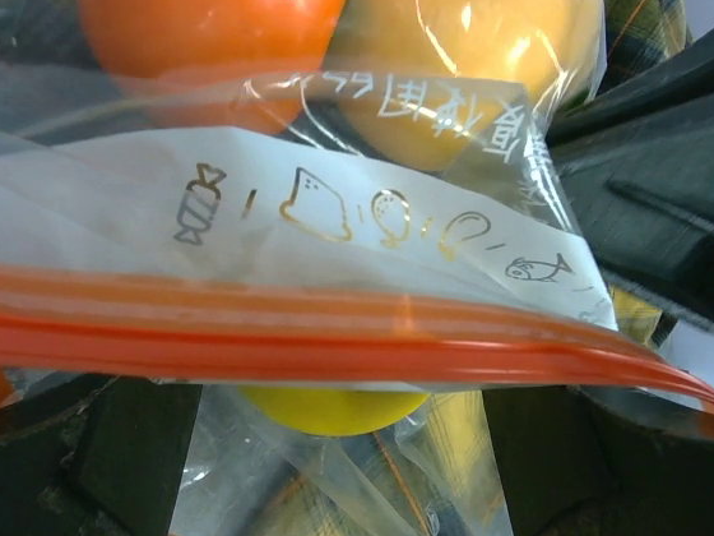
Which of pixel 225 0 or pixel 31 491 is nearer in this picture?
pixel 31 491

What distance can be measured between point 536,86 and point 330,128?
0.06 metres

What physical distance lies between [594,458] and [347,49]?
9.7 cm

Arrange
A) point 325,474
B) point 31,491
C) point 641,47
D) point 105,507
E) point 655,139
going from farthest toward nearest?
point 641,47, point 325,474, point 655,139, point 105,507, point 31,491

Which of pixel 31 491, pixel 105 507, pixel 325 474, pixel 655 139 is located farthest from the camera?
pixel 325 474

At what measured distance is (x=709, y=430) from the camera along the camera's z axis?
0.225 ft

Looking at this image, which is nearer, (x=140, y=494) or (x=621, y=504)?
(x=621, y=504)

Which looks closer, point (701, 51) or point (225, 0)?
point (225, 0)

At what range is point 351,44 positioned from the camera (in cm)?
11.4

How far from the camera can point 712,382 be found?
682 millimetres

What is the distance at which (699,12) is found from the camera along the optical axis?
0.58 metres

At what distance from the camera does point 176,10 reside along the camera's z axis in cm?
10.1

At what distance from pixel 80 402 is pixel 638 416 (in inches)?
3.59

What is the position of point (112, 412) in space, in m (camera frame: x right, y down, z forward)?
(-0.044, 0.026, 0.088)

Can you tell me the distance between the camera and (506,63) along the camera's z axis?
0.403ft

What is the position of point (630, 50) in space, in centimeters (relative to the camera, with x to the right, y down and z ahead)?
(21.6, -17.2, 39.1)

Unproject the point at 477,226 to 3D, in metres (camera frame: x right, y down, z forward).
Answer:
(0.025, -0.009, 0.105)

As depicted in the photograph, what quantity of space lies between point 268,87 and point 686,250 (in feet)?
0.38

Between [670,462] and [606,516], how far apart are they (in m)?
0.02

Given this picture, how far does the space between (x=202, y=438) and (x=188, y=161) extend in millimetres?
107

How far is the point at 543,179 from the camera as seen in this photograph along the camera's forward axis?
11.5cm

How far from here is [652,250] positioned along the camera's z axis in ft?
0.44

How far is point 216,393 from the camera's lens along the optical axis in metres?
0.17
